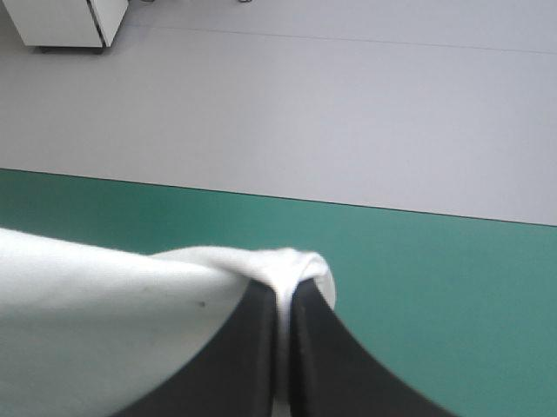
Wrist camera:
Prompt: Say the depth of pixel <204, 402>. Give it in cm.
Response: 6.2 cm.

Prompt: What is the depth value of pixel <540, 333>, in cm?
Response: Somewhere near 49.0 cm.

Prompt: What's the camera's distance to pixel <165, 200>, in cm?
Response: It's roughly 61.0 cm from the lens.

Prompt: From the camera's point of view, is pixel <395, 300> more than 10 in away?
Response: yes

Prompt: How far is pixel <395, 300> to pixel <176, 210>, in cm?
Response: About 31.1 cm, straight-line.

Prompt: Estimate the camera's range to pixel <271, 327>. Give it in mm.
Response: Roughly 92 mm.

